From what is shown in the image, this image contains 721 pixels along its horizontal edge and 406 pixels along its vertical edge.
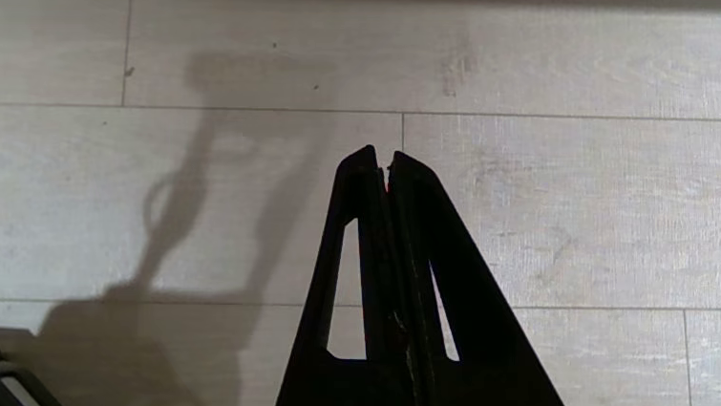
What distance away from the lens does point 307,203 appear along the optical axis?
63.1 cm

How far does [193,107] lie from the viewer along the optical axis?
0.635 m

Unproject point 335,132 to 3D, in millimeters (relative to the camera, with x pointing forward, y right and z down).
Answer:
(644, -28, -74)

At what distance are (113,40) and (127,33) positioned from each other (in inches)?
0.65

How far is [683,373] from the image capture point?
64.0cm

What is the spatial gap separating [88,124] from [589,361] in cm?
56.6

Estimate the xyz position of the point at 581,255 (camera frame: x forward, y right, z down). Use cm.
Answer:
(64.6, 22.6, 5.4)

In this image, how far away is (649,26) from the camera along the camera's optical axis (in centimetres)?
68.5

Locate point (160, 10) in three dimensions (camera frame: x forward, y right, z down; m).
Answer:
(0.646, -0.214, -0.206)

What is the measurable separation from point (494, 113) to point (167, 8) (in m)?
0.366

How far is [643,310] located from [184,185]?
0.487 meters

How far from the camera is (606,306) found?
0.641 metres

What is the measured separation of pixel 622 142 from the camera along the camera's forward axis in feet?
2.184

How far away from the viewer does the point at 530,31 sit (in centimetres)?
67.4

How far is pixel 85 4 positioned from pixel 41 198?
0.693 feet

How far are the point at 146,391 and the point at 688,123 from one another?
0.627m

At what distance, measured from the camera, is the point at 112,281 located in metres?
0.606

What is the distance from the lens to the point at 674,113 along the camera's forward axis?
0.675 metres
